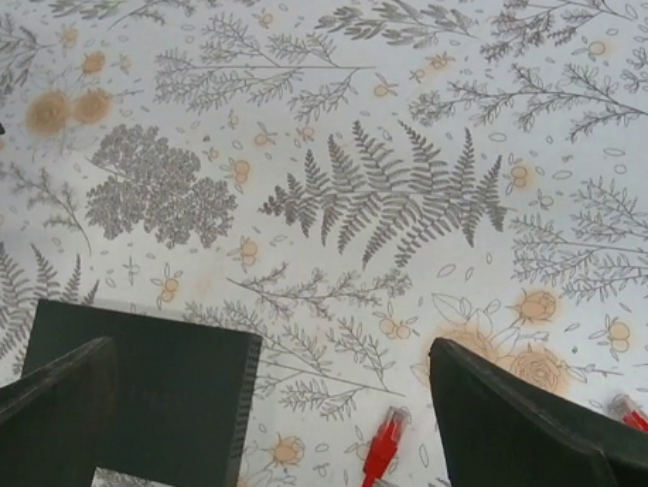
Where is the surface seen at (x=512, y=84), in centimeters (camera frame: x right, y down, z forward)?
(12.0, -10.1, 37.2)

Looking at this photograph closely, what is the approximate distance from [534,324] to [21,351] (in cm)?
34.9

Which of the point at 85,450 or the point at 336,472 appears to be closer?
the point at 85,450

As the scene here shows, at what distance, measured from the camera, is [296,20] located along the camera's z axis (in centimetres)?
41.5

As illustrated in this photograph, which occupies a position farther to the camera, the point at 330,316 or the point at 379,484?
the point at 330,316

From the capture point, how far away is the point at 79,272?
0.394 metres

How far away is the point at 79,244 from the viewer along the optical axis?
40.0 cm

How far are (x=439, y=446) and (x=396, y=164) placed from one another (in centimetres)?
17.7

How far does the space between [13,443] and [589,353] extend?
311mm

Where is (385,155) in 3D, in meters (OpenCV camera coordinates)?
(0.040, -0.058, 0.375)

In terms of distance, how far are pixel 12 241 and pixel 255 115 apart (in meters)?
0.212

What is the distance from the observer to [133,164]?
40.9 cm

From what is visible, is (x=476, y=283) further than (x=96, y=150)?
No

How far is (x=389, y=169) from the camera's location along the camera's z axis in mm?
372

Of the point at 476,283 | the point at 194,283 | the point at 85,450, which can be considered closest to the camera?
the point at 85,450

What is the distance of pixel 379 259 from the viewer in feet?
1.171

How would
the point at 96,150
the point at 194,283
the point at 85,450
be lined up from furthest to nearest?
the point at 96,150, the point at 194,283, the point at 85,450

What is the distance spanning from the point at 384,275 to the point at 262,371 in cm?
9.9

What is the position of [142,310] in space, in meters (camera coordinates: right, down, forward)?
(-0.127, 0.047, 0.377)

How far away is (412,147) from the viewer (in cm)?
37.3

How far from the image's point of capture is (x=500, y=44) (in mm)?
381

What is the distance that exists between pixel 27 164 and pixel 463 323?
1.145ft

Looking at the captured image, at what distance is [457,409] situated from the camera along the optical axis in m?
0.127
